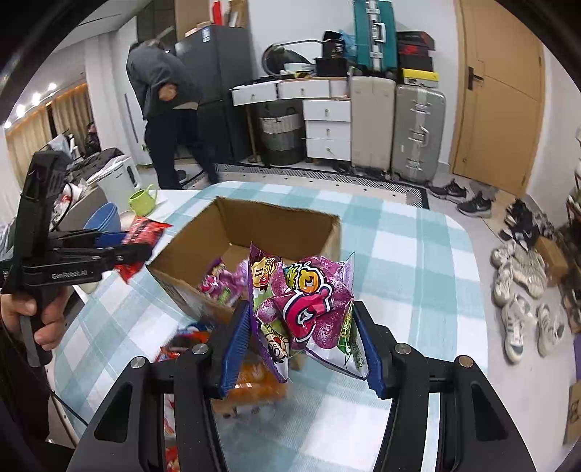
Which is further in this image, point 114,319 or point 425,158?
point 425,158

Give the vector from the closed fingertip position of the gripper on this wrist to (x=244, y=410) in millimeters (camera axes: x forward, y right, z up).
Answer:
(79, -67, -148)

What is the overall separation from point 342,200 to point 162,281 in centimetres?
44.2

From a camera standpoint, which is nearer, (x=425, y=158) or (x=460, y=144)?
(x=425, y=158)

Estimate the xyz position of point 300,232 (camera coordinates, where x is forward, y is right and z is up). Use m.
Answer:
(0.328, -0.002, 0.030)

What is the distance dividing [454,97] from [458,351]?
263.2 centimetres

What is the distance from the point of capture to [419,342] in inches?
10.35

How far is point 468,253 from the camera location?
37.7cm

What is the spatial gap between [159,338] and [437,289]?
46.3 centimetres

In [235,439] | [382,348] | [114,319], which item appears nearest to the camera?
[382,348]

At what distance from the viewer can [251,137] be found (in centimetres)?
221.9

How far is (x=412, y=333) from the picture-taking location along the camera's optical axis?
0.276 metres

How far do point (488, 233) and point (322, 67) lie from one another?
1823mm

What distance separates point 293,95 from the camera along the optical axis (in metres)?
1.539

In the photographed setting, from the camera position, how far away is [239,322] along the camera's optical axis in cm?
9.1

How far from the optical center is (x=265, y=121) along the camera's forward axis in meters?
1.805

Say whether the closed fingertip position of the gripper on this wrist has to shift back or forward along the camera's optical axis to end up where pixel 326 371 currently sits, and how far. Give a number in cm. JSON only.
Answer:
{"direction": "forward", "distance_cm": 12.2}

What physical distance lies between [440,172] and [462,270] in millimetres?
2241

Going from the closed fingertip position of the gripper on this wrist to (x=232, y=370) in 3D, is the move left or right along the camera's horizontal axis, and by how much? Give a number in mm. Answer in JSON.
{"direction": "left", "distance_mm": 27}

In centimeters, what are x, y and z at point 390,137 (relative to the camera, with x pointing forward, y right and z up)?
(152.2, 71.7, 93.0)

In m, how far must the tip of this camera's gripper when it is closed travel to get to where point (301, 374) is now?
0.167

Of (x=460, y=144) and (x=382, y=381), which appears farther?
(x=460, y=144)

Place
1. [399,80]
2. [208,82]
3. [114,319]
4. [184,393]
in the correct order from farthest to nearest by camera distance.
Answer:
1. [208,82]
2. [399,80]
3. [114,319]
4. [184,393]

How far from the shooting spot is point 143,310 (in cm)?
32.6

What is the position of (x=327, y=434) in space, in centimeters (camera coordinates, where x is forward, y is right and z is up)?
(19.1, 2.9, -20.5)

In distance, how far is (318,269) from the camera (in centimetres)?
10.9

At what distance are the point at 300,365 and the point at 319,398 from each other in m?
0.048
